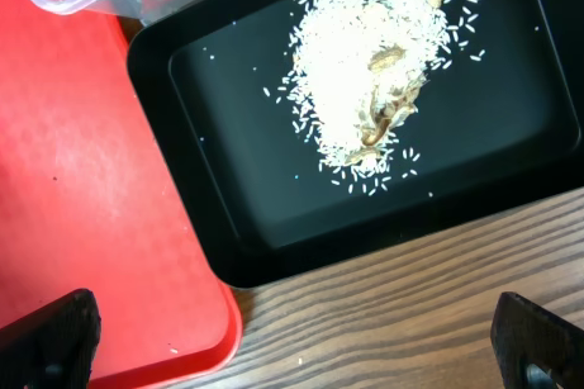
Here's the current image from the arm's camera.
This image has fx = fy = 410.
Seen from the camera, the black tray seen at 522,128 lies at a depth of two hundred sixty-eight millimetres.
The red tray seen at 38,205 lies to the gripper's left.
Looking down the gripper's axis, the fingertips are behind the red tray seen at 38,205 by two hundred twenty-two millimetres.
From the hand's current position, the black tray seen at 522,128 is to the right.
